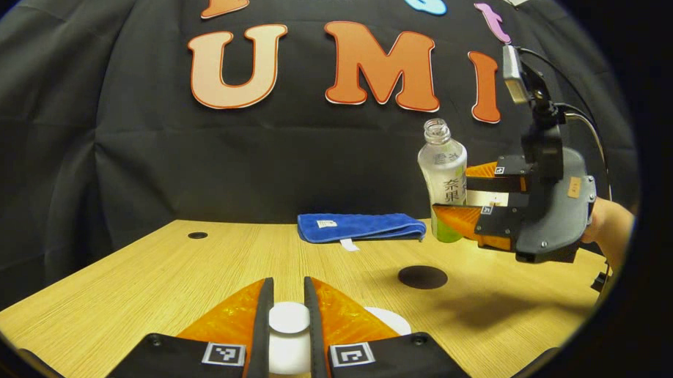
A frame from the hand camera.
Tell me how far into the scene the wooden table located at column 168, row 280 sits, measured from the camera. 28.9 centimeters
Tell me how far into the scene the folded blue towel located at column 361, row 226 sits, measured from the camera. 61.7 centimeters
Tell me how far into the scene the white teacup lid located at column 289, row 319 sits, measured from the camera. 9.7 centimeters
